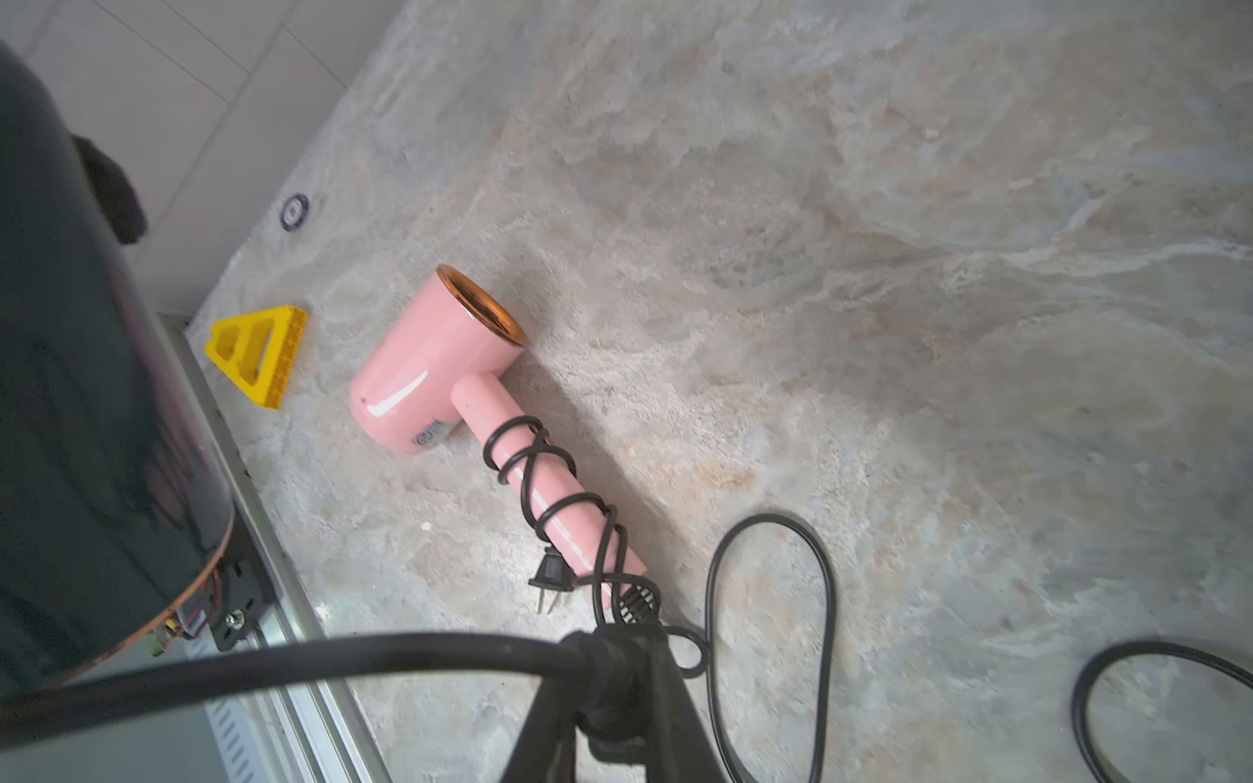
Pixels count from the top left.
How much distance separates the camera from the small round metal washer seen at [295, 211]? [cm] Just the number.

48.4

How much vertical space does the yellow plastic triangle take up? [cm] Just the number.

1.6

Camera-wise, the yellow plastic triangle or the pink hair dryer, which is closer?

pink hair dryer

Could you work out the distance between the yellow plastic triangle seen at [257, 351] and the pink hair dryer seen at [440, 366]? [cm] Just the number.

30.9

